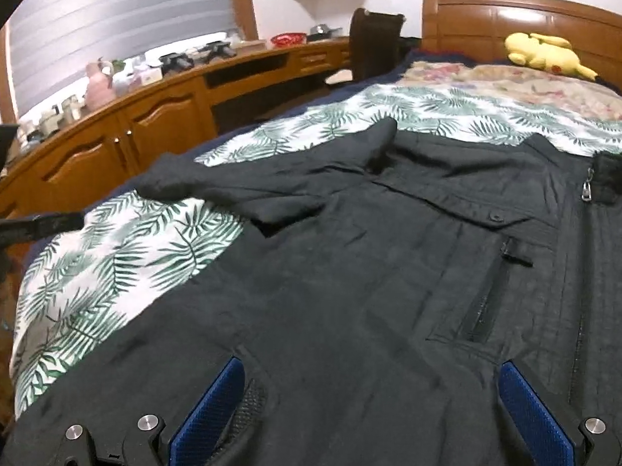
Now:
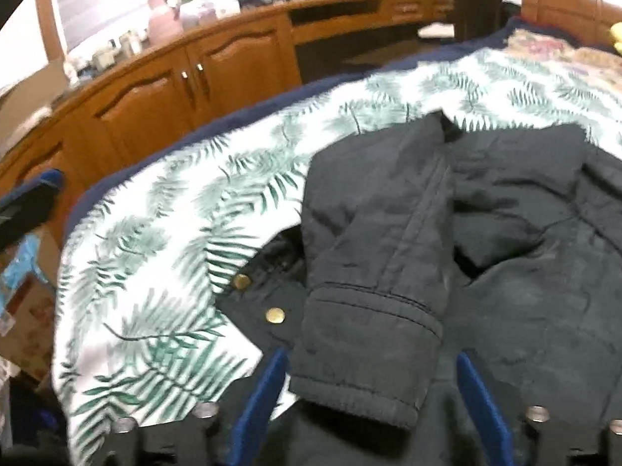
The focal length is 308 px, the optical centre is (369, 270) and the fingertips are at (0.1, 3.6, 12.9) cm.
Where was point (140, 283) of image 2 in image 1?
[72, 286]
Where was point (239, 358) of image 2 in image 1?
[122, 313]
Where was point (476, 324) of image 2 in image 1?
[258, 263]
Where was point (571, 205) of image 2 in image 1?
[369, 177]
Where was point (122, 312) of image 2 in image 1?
[59, 306]
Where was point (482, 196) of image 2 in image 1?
[284, 184]
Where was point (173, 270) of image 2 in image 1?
[93, 274]
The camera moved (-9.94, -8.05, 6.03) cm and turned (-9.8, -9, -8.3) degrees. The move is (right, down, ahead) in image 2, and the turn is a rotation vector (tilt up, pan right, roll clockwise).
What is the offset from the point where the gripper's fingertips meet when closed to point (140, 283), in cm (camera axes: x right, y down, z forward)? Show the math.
Same point in image 1: (72, 286)
Lens distortion: too large to triangulate
Depth: about 20.6 cm
Right of the camera: about -19.3 cm
Down from the camera: about 1.1 cm
Offset = (right, down, depth) - fingertips = (-19.3, 1.1, 20.6) - (0.1, 3.6, 12.9) = (-19.4, -2.5, 7.7) cm
Would the fingertips close on that exact spot? no
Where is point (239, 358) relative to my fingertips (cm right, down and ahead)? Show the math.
Same point in image 1: (122, 313)
Lens distortion: significant, but it mostly cancels in the depth
With the camera's turn undone = (122, 313) rotated by (9.8, 9, 8.3) degrees = (193, 229)
Shift in y = 229 - 358 = -129 px
Pixels from centre = 229 - 270 = -41 px
Depth = (focal length * move down - pixels from centre * move ahead) / shift = (308 * (-8.05) - (-41) * 6.03) / (-129) = (-2479.4 - (-247.23)) / (-129) = -2232.17 / (-129) = 17.3 cm
Right of the camera: about -8.1 cm
Down from the camera: about 5.5 cm
Offset = (right, down, depth) - fingertips = (-8.1, 5.5, 17.3) - (0.1, 3.6, 12.9) = (-8.2, 1.9, 4.4) cm
Would the fingertips close on that exact spot? no
